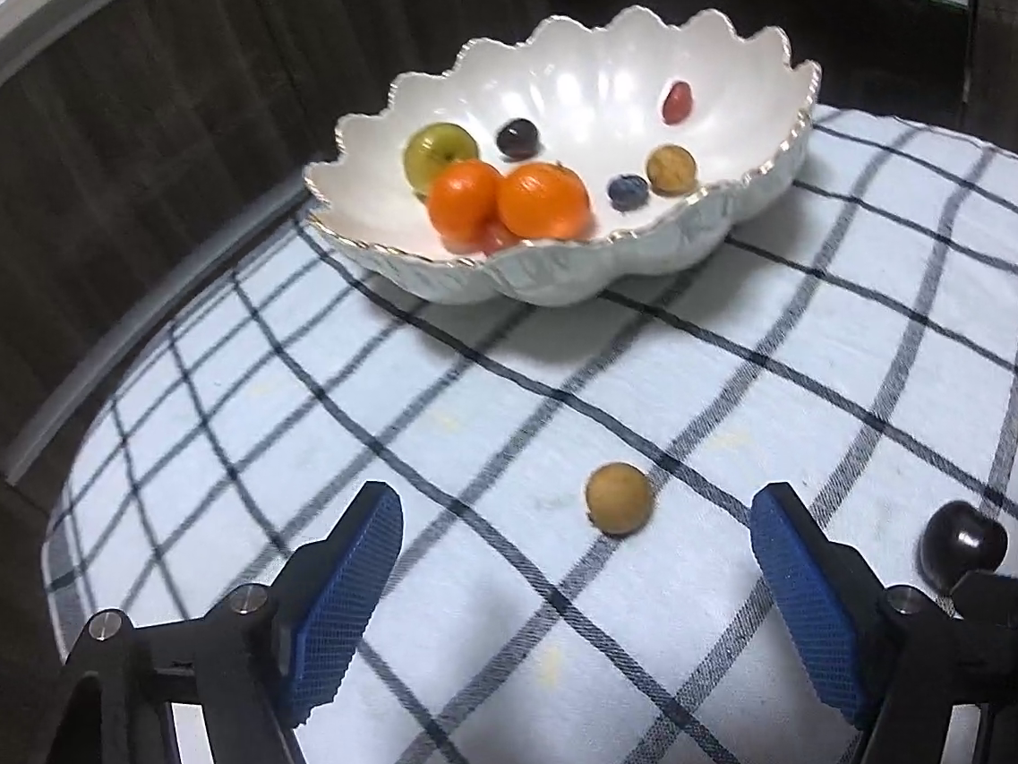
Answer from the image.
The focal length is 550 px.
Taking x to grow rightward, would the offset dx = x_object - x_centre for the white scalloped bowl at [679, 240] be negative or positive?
Positive
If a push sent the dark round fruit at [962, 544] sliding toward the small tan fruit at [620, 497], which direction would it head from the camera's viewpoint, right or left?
Left
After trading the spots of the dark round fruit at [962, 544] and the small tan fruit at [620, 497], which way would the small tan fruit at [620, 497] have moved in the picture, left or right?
Right
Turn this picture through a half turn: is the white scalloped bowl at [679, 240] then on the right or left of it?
Left
